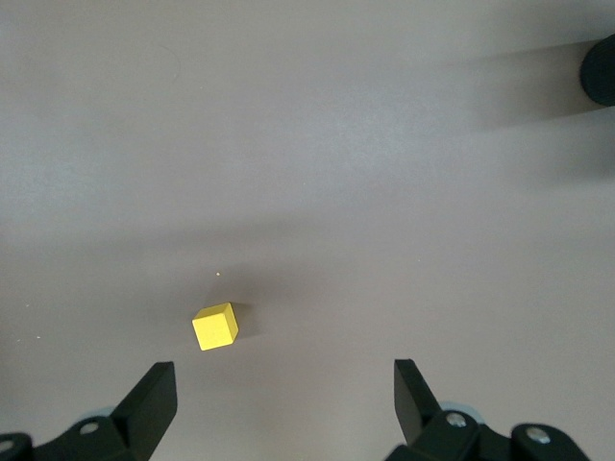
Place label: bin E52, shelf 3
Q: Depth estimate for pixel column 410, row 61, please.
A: Approximately 52.5 cm.
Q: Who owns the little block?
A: I can't tell from the photo who owns it.
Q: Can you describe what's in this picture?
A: A small yellow block sits on a plain grey surface, with two black gripper fingers at the bottom edge and a dark rounded object partly in view at the upper right.
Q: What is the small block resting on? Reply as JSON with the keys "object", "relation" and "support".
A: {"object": "yellow block", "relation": "on", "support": "grey surface"}
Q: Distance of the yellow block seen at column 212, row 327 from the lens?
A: It's roughly 53.0 cm from the lens.
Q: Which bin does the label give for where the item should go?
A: Bin E52
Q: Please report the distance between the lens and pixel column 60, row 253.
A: Approximately 57.1 cm.
